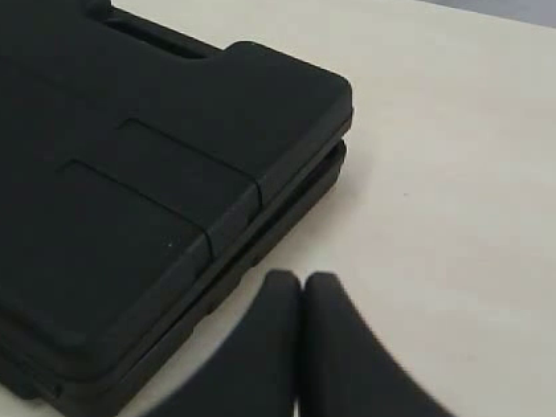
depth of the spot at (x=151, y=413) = 7.0 centimeters
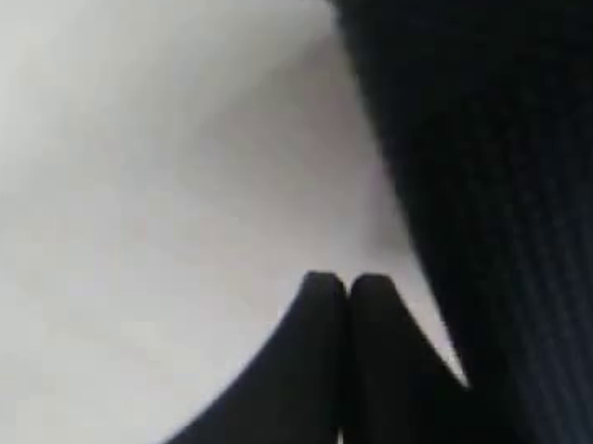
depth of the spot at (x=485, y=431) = 7.8 centimeters
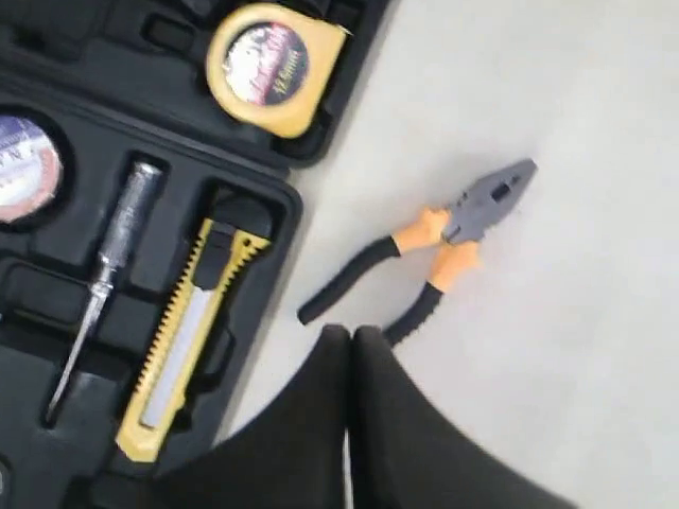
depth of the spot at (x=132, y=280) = 26.9 centimeters
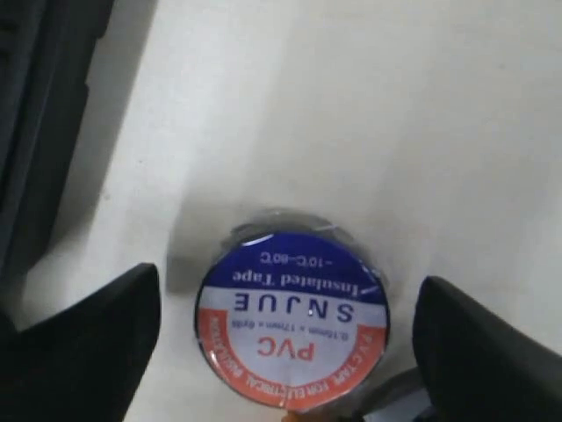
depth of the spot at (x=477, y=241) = 12.6 centimeters
